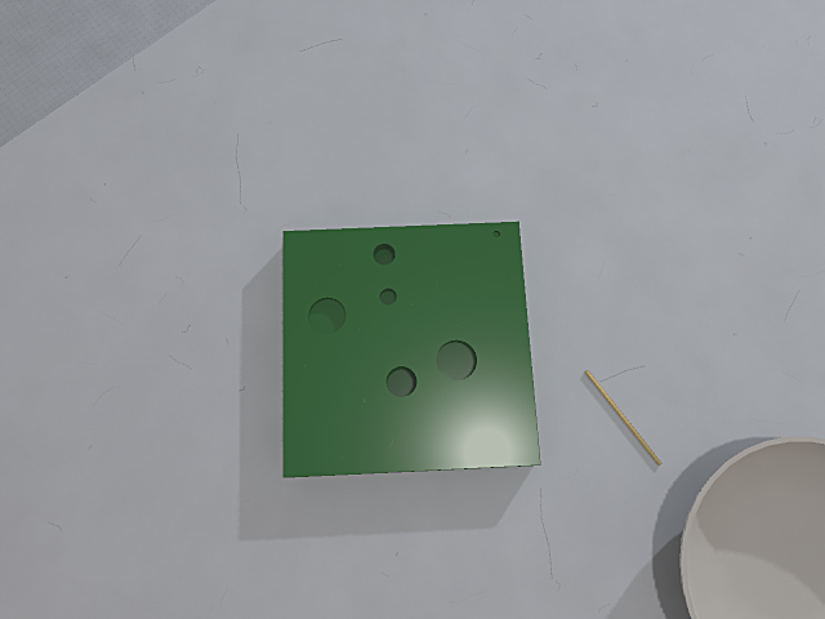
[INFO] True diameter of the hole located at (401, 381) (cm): 2
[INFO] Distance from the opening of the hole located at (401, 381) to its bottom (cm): 2
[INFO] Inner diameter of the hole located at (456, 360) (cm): 3
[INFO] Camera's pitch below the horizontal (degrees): 77
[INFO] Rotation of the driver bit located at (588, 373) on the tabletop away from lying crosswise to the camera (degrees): 54
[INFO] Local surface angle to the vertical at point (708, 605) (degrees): 52
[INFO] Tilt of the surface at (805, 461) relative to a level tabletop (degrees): 47
